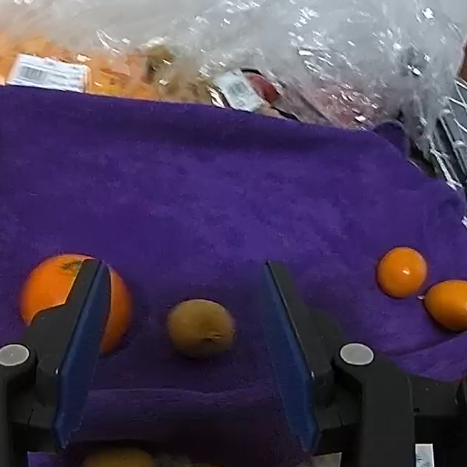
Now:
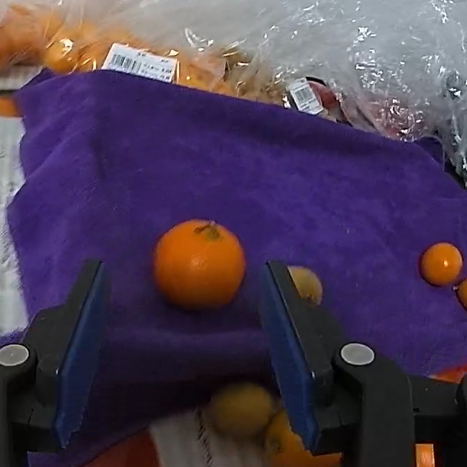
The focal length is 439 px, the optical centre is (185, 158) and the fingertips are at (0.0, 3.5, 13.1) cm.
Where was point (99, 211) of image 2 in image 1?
out of view
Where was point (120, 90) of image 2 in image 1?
[14, 107]
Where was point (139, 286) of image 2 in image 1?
[2, 332]
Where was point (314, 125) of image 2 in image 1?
[243, 122]
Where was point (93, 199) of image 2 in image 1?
out of view
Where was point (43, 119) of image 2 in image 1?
out of view
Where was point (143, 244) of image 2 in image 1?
[16, 282]
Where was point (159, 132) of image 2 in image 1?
[59, 147]
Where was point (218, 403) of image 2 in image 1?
out of view
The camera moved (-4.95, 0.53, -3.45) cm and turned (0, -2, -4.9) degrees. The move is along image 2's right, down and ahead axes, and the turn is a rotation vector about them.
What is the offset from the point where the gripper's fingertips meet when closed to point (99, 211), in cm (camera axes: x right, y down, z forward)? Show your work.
In image 1: out of view, so can't triangulate
Estimated depth ≈ 19.8 cm
Right of the camera = (x − centre x) × depth ÷ focal length = (99 − 185) × 19.8 ÷ 439 = -3.9 cm
Down from the camera = (y − centre y) × depth ÷ focal length = (211 − 158) × 19.8 ÷ 439 = 2.4 cm
Offset = (right, down, depth) − fingertips = (-3.9, 2.4, 19.8) − (0.0, 3.5, 13.1) = (-3.9, -1.1, 6.7) cm
Would the fingertips close on that exact spot? no
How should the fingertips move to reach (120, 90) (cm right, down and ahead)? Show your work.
In image 1: (14, 107)
Lens distortion: too large to triangulate
Estimated depth ≈ 29.7 cm
Right of the camera = (x − centre x) × depth ÷ focal length = (120 − 185) × 29.7 ÷ 439 = -4.4 cm
Down from the camera = (y − centre y) × depth ÷ focal length = (90 − 158) × 29.7 ÷ 439 = -4.6 cm
Offset = (right, down, depth) − fingertips = (-4.4, -4.6, 29.7) − (0.0, 3.5, 13.1) = (-4.4, -8.1, 16.6) cm
Would the fingertips close on that exact spot? no
